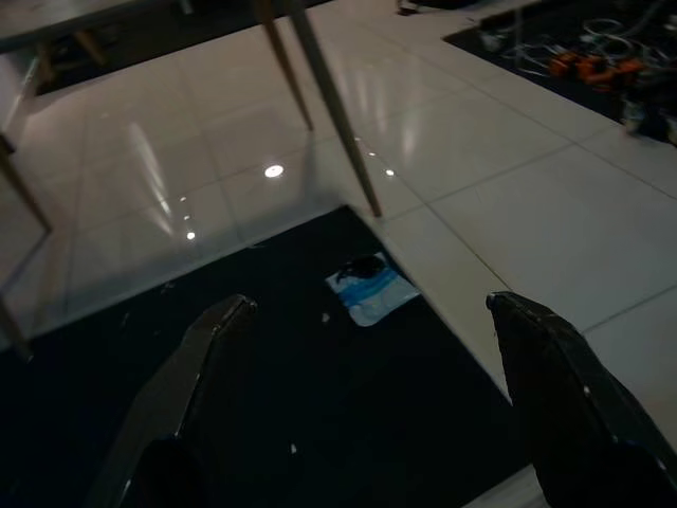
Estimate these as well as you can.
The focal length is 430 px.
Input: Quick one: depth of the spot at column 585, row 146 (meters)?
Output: Approx. 1.320 m.
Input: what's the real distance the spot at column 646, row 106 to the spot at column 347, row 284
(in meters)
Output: Approx. 1.040 m.
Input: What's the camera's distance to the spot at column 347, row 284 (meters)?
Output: Approx. 1.087 m.
